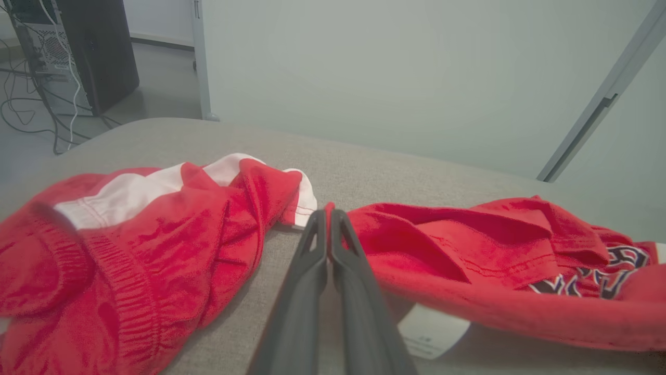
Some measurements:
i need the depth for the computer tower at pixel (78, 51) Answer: 0.913 m
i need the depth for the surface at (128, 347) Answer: 0.110 m
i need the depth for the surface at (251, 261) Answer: 0.161 m
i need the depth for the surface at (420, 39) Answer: 0.550 m
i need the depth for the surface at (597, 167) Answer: 0.702 m
